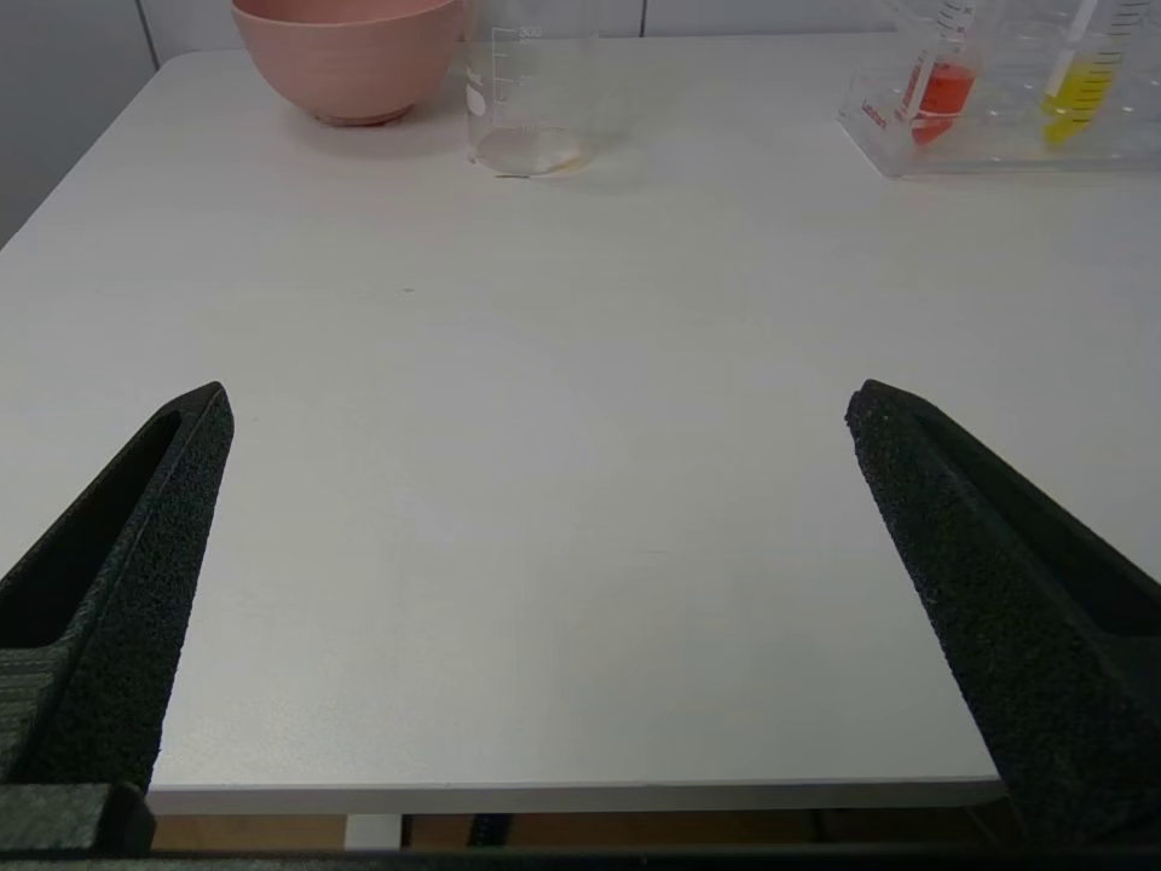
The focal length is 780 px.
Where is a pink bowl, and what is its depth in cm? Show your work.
Location: (354, 56)
Opposite edges: (255, 62), (449, 62)
Apparent span = 449 - 255 = 194 px
Physical span: about 11.9 cm
Depth = focal length * physical span / apparent span = 780 * 11.9 / 194 = 47.8 cm
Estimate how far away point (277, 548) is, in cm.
26.9
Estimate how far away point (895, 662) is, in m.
0.230
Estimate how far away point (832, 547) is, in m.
0.260
